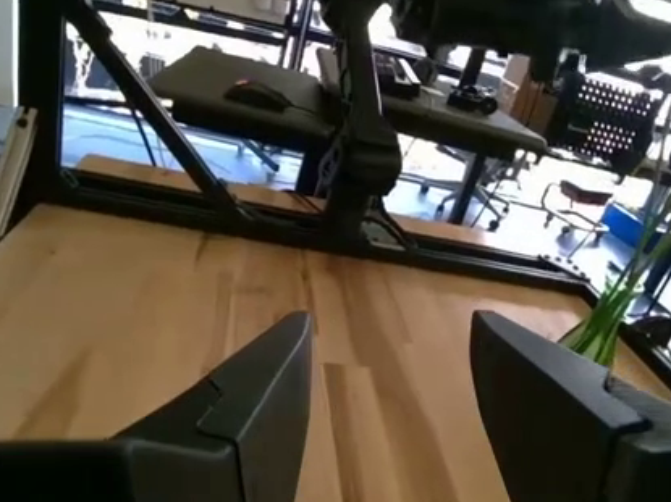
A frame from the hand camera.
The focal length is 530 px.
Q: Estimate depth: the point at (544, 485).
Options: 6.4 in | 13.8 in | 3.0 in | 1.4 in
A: 3.0 in
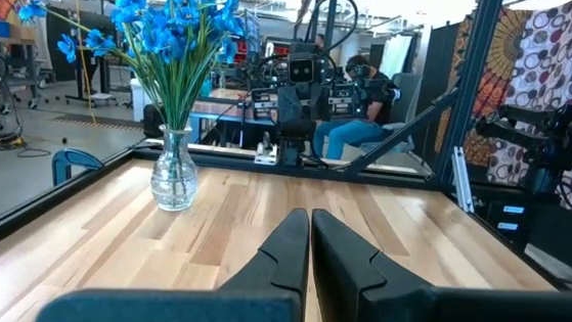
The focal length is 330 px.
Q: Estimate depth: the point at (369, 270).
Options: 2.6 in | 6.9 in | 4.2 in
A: 2.6 in
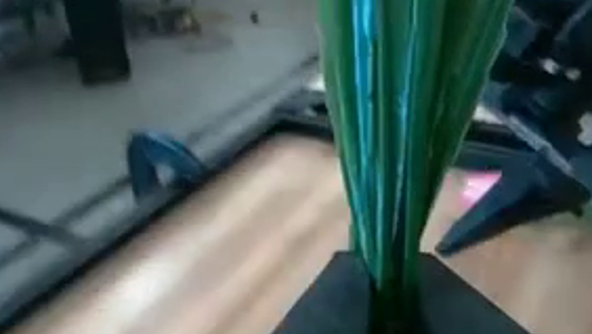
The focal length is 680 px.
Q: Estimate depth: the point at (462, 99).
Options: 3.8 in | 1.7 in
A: 3.8 in
